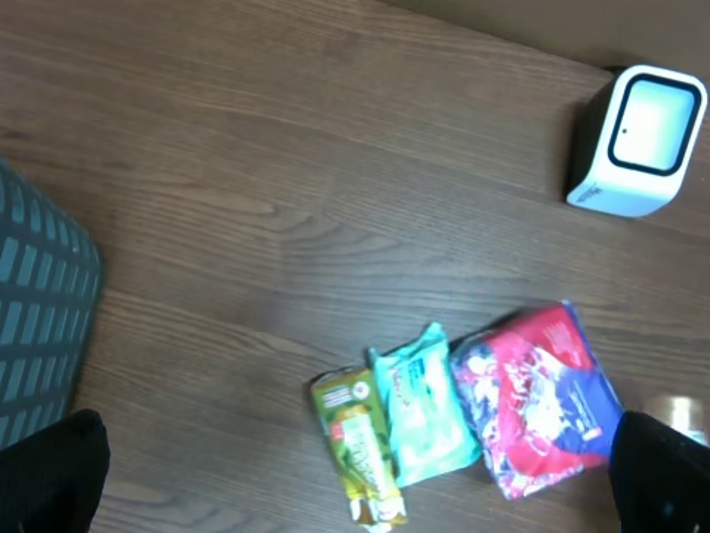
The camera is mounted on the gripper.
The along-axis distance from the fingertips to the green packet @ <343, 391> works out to 25.6 centimeters.
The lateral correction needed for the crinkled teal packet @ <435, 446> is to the right.
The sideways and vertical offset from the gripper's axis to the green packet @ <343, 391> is 0.6 centimeters to the left and 20.6 centimeters down.
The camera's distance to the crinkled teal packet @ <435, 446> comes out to 43.1 centimeters.
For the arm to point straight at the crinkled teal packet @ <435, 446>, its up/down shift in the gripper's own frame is 26.1 centimeters down.
